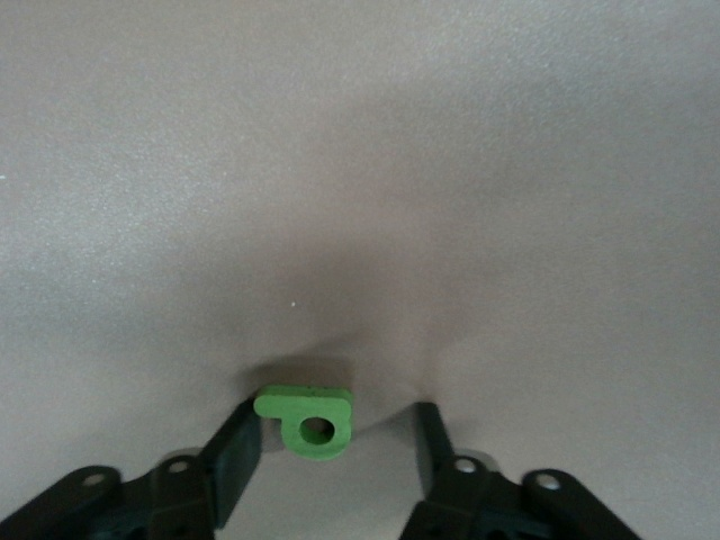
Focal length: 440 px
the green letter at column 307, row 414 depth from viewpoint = 14 cm
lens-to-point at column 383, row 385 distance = 15 cm
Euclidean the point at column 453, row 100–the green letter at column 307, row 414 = 11 cm
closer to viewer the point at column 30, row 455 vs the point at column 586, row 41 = the point at column 586, row 41
